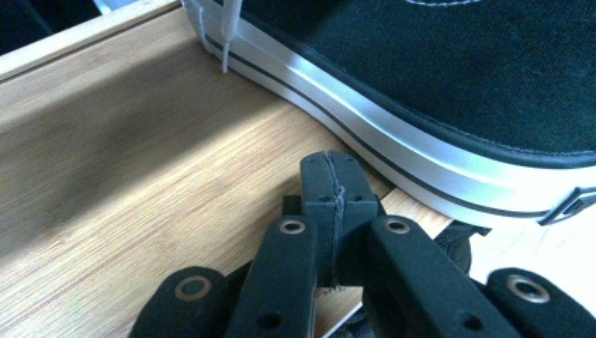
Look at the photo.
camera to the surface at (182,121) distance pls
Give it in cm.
13.8 cm
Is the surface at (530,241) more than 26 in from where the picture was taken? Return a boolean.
false
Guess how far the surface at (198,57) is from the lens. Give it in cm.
16.4 cm
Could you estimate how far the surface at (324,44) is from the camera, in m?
0.114 m
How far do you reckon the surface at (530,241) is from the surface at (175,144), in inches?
12.4 in
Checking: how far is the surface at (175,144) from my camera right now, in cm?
13.1 cm
